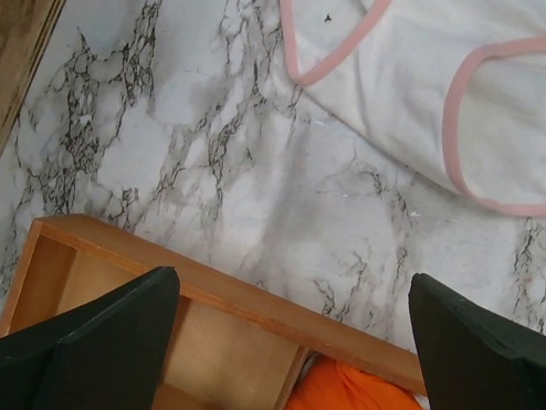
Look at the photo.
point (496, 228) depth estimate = 10 in.
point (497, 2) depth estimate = 10 in.
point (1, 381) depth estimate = 3 in.
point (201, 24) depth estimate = 11 in.
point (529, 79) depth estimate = 10 in.
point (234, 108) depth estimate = 11 in.
